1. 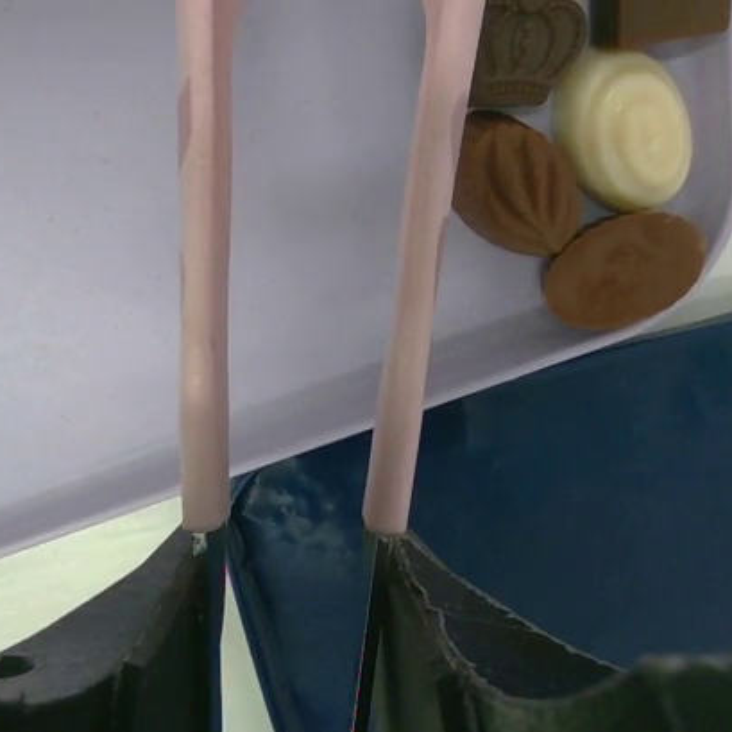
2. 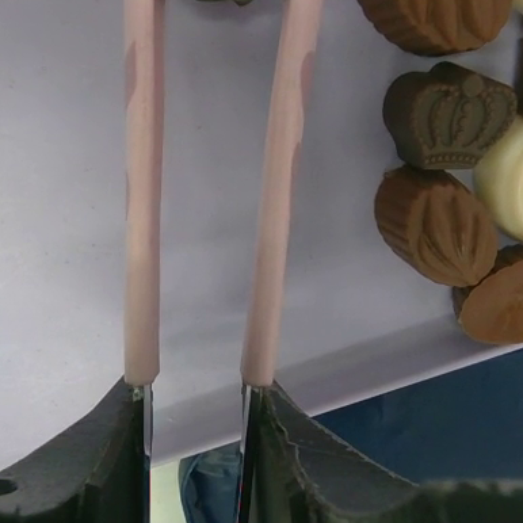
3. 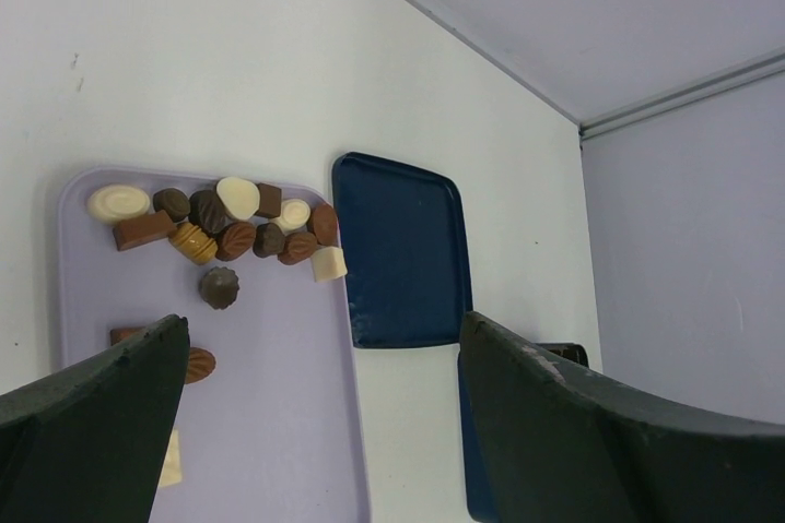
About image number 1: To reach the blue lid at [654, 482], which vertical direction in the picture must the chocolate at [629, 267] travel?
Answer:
down
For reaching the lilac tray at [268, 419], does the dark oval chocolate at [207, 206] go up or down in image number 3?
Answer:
down
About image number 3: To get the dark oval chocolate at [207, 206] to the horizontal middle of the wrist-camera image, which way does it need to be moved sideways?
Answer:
right
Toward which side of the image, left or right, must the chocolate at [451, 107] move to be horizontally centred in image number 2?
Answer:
left
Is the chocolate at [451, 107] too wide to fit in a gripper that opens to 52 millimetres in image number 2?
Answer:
no
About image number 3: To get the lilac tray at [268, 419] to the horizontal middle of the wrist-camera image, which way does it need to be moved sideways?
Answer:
right
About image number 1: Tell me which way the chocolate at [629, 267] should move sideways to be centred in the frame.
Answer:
left
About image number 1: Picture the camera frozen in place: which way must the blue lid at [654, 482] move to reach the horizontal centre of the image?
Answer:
left
